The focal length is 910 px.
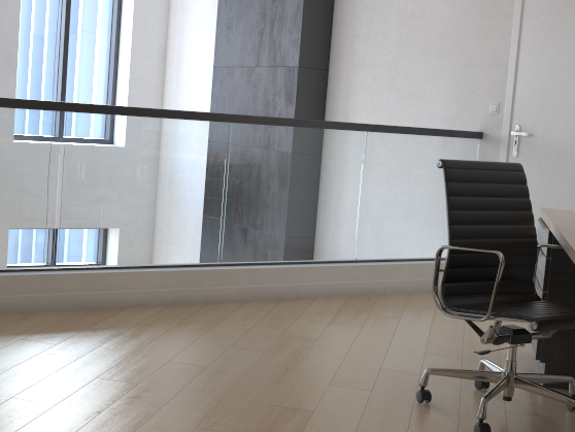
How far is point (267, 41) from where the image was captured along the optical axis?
26.7ft

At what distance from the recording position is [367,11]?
24.5 ft

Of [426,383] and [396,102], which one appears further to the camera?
[396,102]

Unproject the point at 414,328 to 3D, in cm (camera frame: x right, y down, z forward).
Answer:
(70, 62, 511)

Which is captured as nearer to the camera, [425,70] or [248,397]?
[248,397]

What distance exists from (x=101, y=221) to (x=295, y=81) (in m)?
3.24

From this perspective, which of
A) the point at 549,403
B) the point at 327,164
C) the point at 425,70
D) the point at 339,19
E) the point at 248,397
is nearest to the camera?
the point at 248,397

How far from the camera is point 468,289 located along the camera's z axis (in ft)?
12.2

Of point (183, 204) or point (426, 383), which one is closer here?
point (426, 383)

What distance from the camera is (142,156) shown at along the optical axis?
5038mm

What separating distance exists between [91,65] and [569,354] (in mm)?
7718

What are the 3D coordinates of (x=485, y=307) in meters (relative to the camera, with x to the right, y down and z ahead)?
(0.77, 0.35, 3.59)

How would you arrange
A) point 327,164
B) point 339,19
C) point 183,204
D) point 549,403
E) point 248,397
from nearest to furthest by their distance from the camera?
1. point 248,397
2. point 549,403
3. point 183,204
4. point 327,164
5. point 339,19

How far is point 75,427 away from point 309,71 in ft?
16.9

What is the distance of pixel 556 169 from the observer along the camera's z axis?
19.3ft

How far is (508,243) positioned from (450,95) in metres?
3.05

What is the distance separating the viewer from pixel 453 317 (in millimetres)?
3556

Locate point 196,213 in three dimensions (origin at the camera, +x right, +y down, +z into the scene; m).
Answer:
(-0.53, -0.01, 5.28)

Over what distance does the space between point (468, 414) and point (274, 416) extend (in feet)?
2.61

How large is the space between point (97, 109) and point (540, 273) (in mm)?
2399

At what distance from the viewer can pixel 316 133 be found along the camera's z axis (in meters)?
5.67

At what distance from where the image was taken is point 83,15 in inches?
411

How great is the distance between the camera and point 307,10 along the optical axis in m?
7.71
